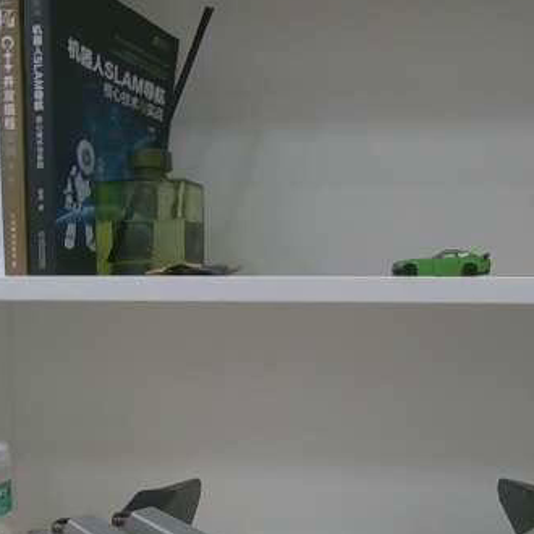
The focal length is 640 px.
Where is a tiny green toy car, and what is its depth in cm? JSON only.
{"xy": [450, 262], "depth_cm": 52.7}
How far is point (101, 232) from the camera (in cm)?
58.2
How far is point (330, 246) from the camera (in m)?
0.683
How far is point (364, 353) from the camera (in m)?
0.691
